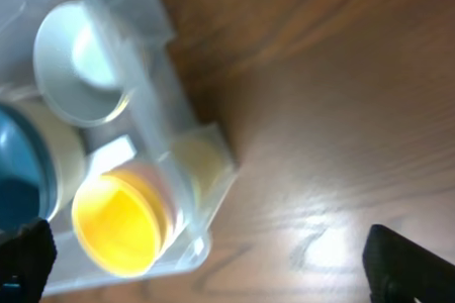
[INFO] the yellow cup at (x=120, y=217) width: 3.1 inches
